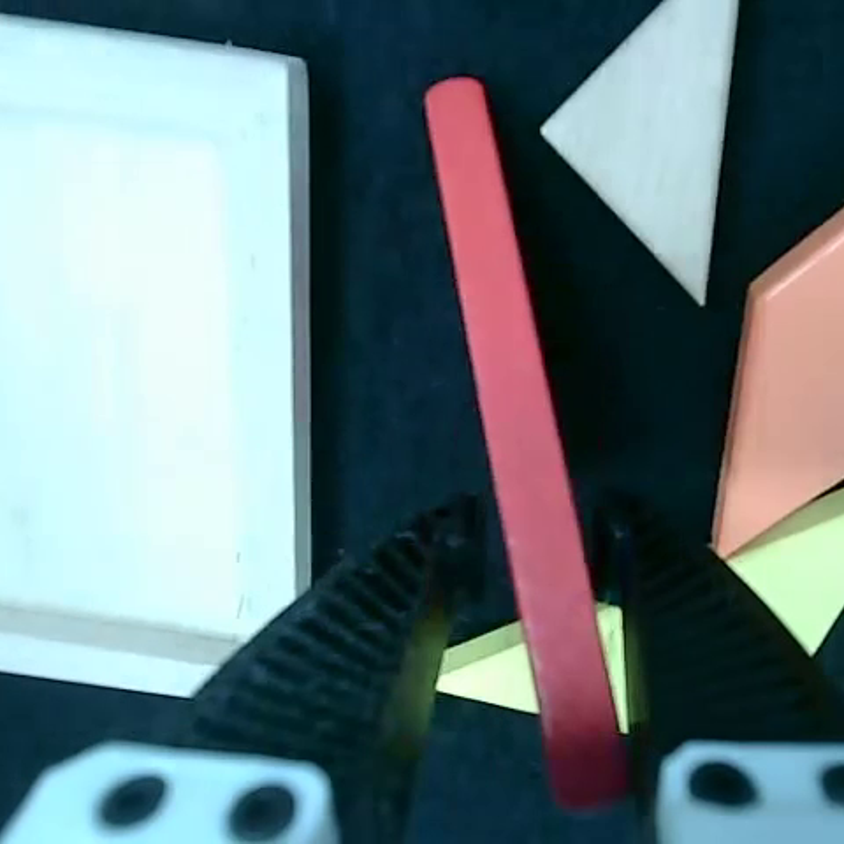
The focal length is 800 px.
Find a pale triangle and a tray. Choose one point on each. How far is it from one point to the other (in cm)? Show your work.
Pale triangle: at (654, 132), depth ≈ 11.1 cm
Tray: at (136, 334), depth ≈ 13.4 cm
Gap in the image plane ≈ 8.7 cm
Depth gap = 13.4 − 11.1 = 2.3 cm
Distance = √(gap in the image plane² + depth gap²) = √(8.7² + 2.3²) = 9.0 cm
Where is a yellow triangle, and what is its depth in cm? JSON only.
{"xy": [807, 579], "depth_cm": 14.5}
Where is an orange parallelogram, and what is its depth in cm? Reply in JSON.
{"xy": [839, 341], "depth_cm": 12.4}
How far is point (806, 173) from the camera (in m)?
0.12
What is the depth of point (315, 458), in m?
0.14
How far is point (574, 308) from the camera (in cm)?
13.2
